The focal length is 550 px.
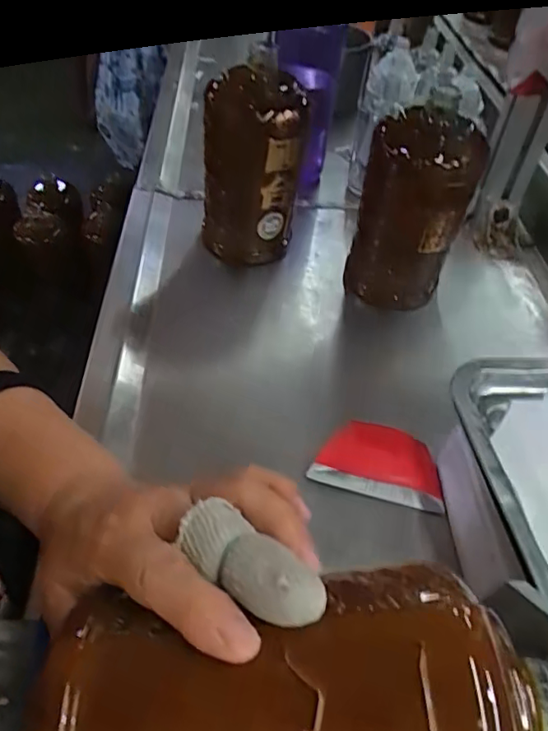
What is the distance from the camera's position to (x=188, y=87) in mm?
842

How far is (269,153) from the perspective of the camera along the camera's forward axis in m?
0.45

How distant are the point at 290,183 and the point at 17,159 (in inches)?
29.89

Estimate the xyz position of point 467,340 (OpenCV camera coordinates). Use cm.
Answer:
(19.5, -2.5, 55.5)

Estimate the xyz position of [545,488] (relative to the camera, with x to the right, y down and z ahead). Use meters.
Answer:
(0.163, 0.074, 0.331)

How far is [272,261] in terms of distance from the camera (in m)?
0.54

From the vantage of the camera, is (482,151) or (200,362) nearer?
(482,151)

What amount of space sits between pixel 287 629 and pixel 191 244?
1.471 feet

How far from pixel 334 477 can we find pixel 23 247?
0.81 m

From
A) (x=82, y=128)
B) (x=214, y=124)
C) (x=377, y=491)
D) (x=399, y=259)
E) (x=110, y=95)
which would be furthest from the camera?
(x=82, y=128)

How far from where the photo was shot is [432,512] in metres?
0.37

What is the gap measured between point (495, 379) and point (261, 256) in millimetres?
256

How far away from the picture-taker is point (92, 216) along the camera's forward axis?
3.385 feet

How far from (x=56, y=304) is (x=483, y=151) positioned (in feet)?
2.49

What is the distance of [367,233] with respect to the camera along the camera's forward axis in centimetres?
50.1

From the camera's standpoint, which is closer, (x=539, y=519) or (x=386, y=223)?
(x=539, y=519)

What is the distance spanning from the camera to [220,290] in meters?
0.57

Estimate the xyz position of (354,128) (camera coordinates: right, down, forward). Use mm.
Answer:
(100, -296, 691)

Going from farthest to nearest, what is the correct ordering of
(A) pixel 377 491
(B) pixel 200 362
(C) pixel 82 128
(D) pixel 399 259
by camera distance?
(C) pixel 82 128 > (B) pixel 200 362 > (D) pixel 399 259 > (A) pixel 377 491

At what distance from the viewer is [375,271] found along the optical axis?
532 millimetres

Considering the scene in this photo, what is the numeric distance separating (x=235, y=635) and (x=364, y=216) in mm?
393

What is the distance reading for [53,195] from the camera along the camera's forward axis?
3.293 feet
